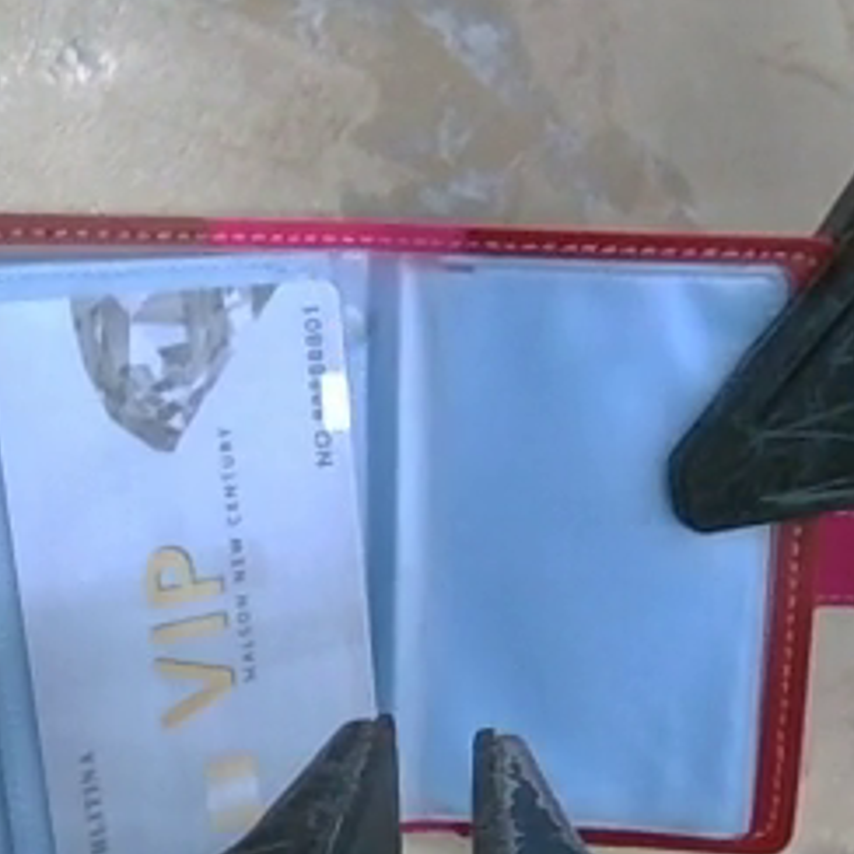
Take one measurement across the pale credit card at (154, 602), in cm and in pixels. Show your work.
Physical span ≈ 5.2 cm
Endpoints: (25, 616), (362, 580)
Span in pixels = √((362 - 25)² + (616 - 580)²) = 339 px
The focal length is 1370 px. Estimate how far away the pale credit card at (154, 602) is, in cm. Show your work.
Depth = focal length · physical span / span in pixels = 1370 · 5.2 / 339 = 21.0 cm
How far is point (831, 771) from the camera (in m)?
0.32
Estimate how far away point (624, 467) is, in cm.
21.2
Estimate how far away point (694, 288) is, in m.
0.21
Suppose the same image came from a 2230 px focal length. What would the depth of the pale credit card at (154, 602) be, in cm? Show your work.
Depth = focal length · physical span / span in pixels = 2230 · 5.2 / 339 = 34.2 cm
